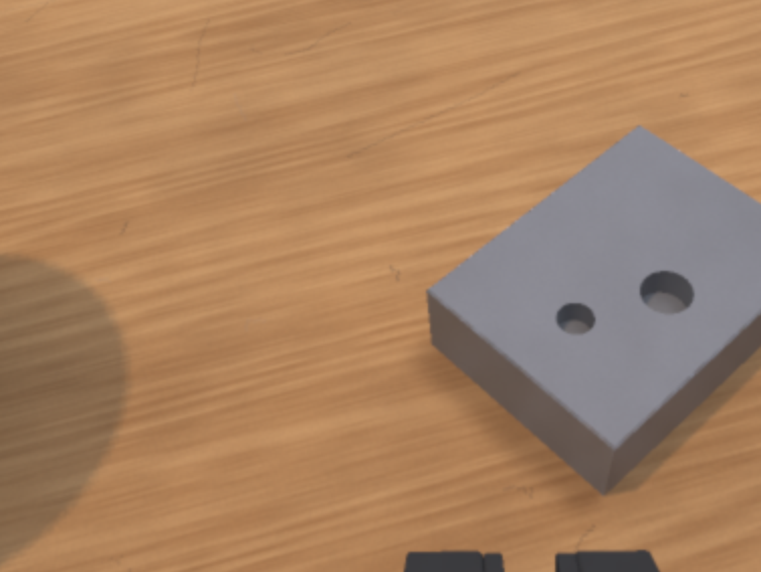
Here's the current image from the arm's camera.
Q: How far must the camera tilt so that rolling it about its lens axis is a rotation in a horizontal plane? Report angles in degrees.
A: Around 37°.
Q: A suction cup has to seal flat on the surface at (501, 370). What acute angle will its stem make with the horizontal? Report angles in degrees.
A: Around 0°.
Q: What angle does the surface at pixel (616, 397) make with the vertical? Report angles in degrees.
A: Around 90°.
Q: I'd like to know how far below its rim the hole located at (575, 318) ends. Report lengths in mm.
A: Around 6 mm.
